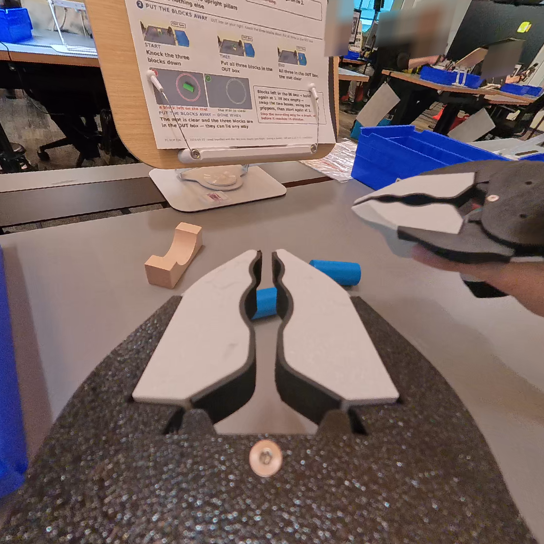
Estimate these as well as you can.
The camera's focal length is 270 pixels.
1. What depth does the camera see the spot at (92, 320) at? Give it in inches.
Around 10 inches.
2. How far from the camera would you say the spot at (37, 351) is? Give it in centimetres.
Around 23 centimetres.
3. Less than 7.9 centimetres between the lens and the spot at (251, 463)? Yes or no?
Yes.
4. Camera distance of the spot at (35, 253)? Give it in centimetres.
Around 31 centimetres.
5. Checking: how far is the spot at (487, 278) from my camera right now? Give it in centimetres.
Around 20 centimetres.
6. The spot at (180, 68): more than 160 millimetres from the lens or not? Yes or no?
Yes.
